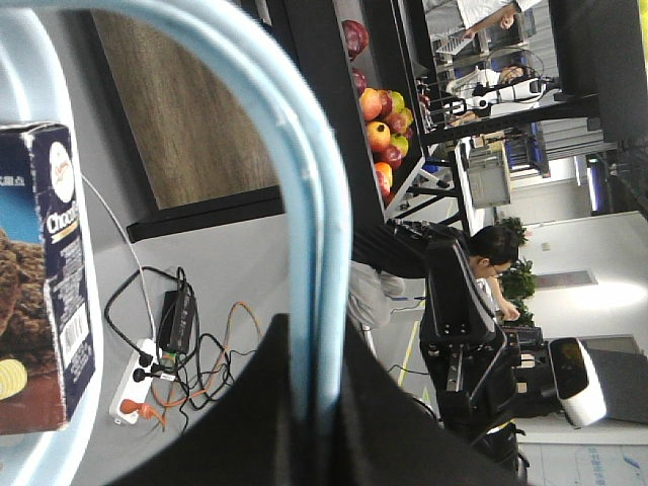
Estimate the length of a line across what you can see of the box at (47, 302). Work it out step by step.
Real size ≈ 11.8 cm
Opposite edges: (47, 123), (47, 429)
Size in pixels = 429 − 123 = 306 px
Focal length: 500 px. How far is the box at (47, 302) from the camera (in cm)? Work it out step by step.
Distance from the camera = focal length × real size / size in pixels = 500 × 11.8 / 306 = 19.3 cm
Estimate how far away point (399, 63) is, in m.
1.503
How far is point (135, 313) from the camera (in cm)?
136.0
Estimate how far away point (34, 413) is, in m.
0.192
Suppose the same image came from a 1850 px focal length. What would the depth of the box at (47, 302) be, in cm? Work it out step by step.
Distance from the camera = focal length × real size / size in pixels = 1850 × 11.8 / 306 = 71.3 cm
